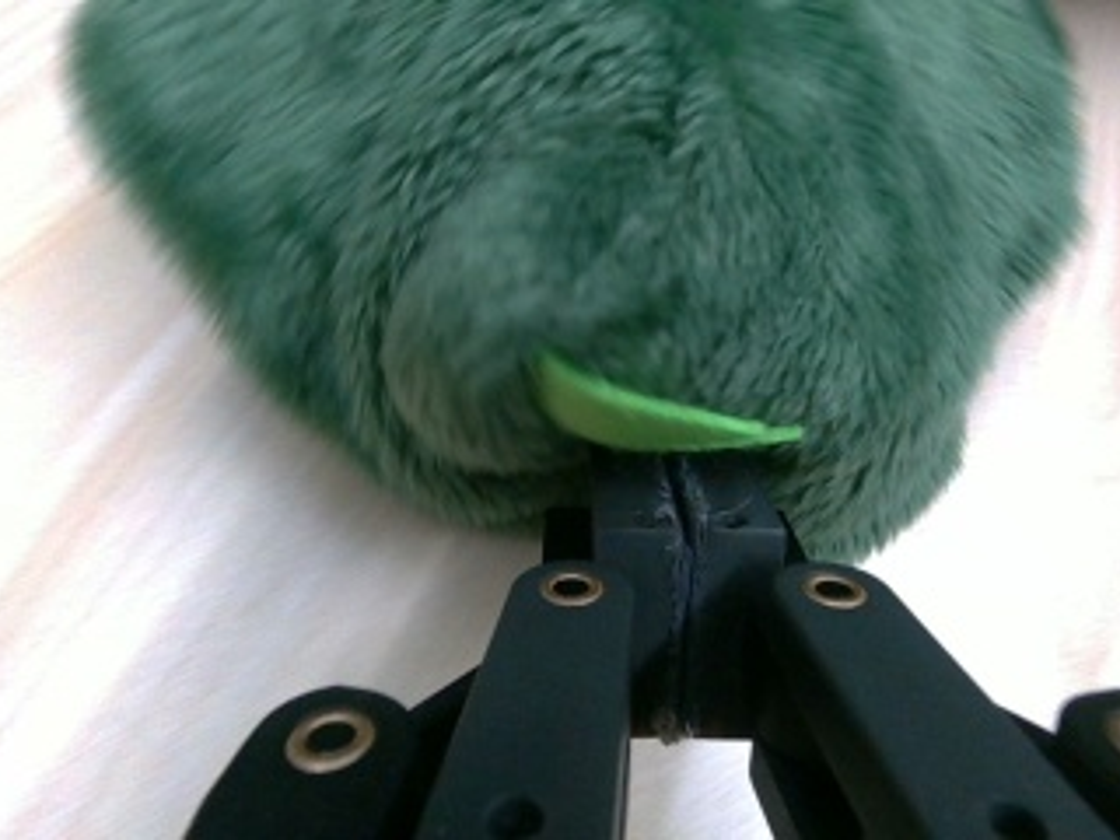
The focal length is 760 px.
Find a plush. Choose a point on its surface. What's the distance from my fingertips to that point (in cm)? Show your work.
Where the fingertips would meet: at (653, 470), depth ~ 11.4 cm
Plush: at (523, 215), depth ~ 8.5 cm
Ahead = object depth - fingertip depth = 8.5 - 11.4 = -2.9 cm
Right of the fingertips ~ -1.7 cm
Down from the fingertips ~ -3.0 cm
Total distance = sqrt(ahead**2 + right**2 + down**2) = sqrt((-2.9)**2 + (-1.7)**2 + (-3.0)**2) = 4.5 cm
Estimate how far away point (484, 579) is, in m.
0.110
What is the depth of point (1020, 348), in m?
0.153
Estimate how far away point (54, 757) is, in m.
0.099
